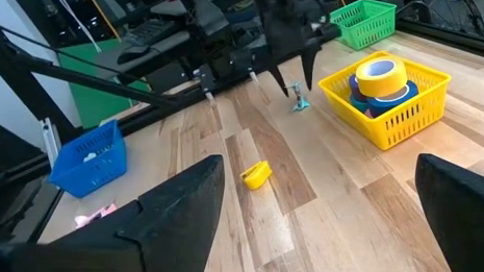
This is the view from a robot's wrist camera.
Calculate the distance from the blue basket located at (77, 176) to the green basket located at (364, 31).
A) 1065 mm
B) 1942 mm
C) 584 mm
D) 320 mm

C

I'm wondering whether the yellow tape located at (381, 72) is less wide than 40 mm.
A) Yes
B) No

B

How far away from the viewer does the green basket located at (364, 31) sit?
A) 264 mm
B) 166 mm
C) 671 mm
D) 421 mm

C

